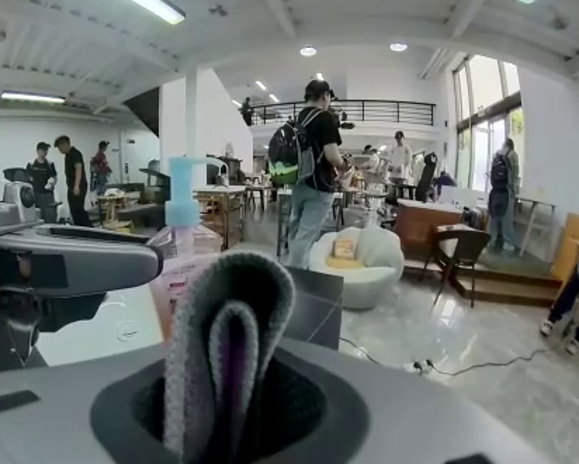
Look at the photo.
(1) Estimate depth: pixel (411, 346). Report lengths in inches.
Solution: 50.1
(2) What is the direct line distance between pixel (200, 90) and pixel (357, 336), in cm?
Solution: 366.3
